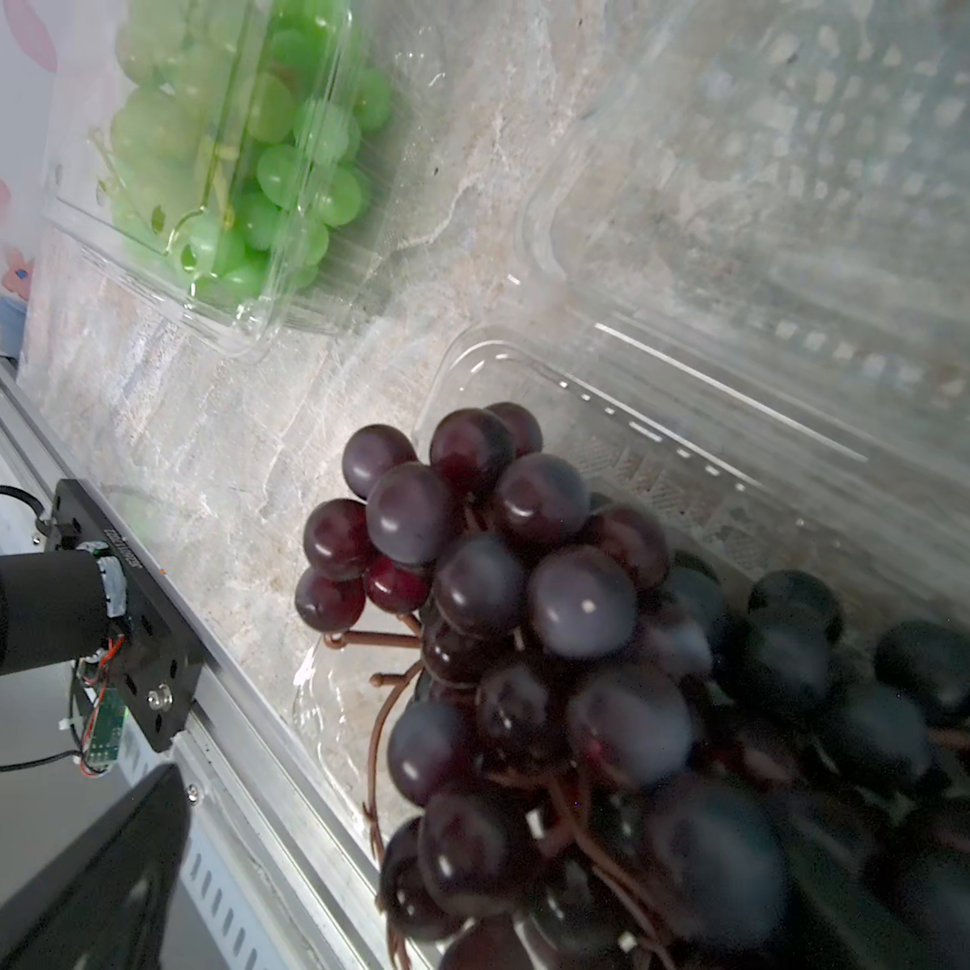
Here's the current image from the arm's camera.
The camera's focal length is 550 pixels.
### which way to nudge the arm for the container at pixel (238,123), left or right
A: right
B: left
B

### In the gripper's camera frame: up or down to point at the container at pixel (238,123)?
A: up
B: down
A

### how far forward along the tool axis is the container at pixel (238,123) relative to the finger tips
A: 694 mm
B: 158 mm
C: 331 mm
B

